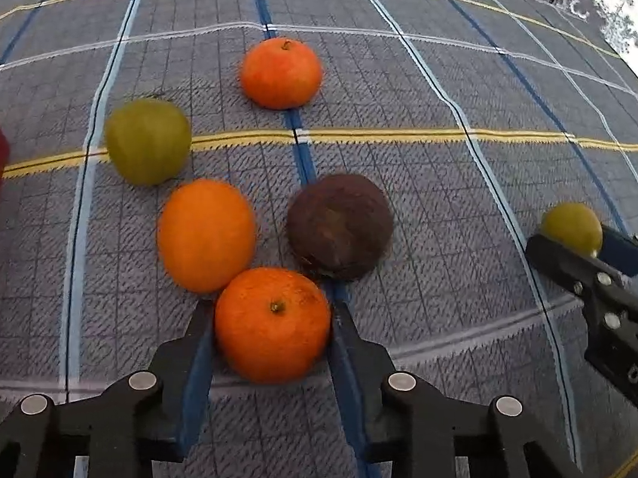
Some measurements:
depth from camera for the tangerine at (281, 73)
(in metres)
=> Roughly 0.166 m
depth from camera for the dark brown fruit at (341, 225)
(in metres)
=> Roughly 0.120 m
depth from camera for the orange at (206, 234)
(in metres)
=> Roughly 0.116 m
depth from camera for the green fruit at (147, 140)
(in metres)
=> Roughly 0.136 m
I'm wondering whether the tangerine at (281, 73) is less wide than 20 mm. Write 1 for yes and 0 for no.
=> 0
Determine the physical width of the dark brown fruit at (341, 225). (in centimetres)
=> Roughly 3.8 cm
